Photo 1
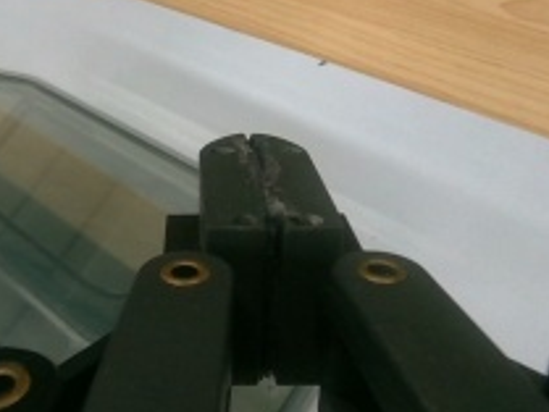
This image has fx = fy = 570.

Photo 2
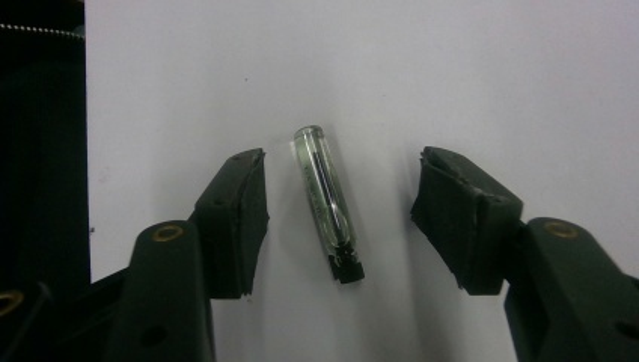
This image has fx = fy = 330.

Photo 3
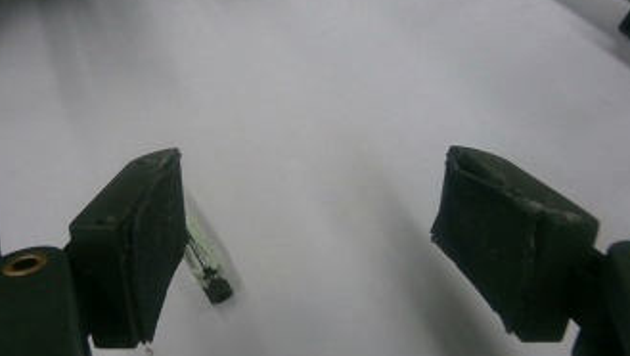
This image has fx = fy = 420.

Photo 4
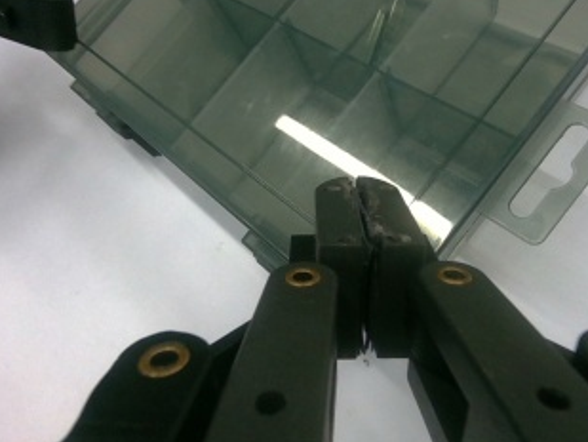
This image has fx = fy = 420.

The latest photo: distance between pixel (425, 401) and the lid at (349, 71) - 0.116 metres
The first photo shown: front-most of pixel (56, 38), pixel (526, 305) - Pixel (526, 305)
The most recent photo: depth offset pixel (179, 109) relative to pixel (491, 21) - 0.038 metres
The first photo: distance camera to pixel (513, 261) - 0.233 metres
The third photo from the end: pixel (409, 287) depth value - 0.103 metres
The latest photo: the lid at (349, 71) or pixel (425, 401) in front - Pixel (425, 401)
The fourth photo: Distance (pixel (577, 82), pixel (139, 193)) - 0.188 metres
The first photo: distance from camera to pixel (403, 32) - 0.315 metres
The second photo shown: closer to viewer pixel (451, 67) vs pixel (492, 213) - Pixel (492, 213)
